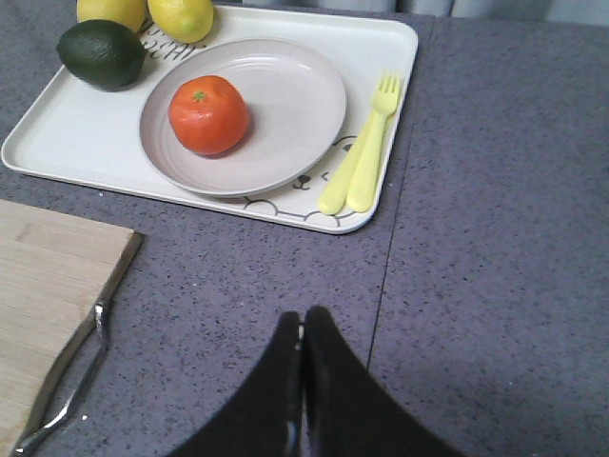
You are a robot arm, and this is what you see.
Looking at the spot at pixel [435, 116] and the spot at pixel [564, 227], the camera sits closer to the spot at pixel [564, 227].
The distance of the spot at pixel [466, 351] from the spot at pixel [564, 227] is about 0.136 meters.
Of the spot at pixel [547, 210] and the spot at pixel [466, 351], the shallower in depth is the spot at pixel [466, 351].
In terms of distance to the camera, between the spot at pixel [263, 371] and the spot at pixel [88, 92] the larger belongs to the spot at pixel [88, 92].
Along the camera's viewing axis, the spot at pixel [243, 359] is 0.347 meters out.
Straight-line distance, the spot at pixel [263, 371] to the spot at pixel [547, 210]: 0.371 meters.
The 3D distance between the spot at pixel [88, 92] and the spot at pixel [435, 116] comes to 0.371 meters.
